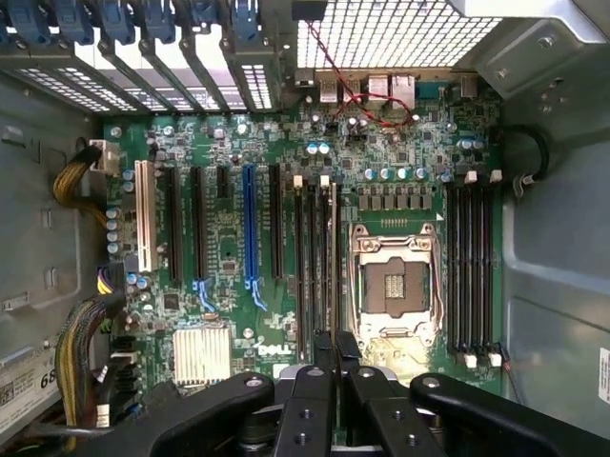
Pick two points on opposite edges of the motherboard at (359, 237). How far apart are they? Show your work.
Real size ≈ 31.8 cm
Edge pixels: (107, 237), (499, 237)
Apparent size = 499 - 107 = 392 px
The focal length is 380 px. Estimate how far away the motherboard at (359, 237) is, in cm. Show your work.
Depth = focal length * real size / apparent size = 380 * 31.8 / 392 = 30.8 cm
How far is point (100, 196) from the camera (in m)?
0.297
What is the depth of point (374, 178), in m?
0.305
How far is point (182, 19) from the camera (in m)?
0.184
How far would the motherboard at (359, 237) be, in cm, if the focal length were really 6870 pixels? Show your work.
Depth = focal length * real size / apparent size = 6870 * 31.8 / 392 = 557.3 cm
